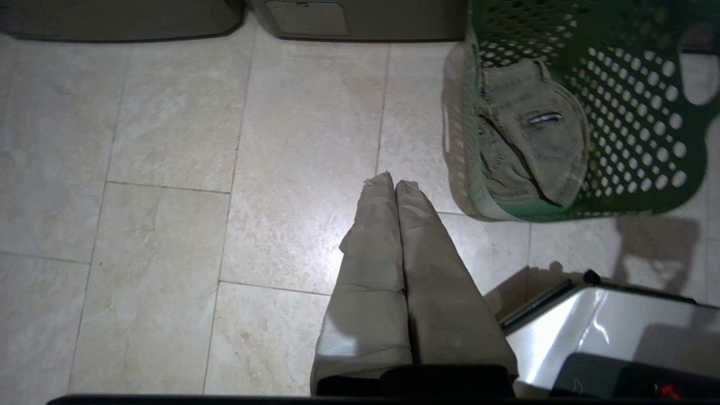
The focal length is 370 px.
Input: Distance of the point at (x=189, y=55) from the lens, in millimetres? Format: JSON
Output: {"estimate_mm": 913}
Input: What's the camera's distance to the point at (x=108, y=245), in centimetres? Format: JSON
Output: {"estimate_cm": 87.8}
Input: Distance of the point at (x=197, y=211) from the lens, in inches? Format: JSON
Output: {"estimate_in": 33.8}
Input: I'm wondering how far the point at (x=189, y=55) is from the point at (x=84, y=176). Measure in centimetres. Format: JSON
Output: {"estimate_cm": 40.6}
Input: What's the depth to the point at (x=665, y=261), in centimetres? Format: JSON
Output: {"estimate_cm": 72.0}
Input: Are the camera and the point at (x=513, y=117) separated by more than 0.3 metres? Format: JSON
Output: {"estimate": true}
